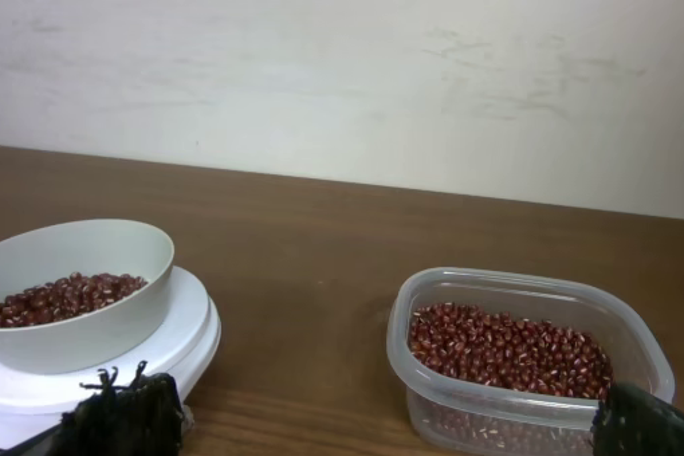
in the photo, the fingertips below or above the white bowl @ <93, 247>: below
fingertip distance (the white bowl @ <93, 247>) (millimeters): 314
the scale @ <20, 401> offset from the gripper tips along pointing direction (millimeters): 108
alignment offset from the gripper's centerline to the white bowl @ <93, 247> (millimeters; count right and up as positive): (-222, -65)
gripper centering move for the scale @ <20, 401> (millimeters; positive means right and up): (-209, -111)
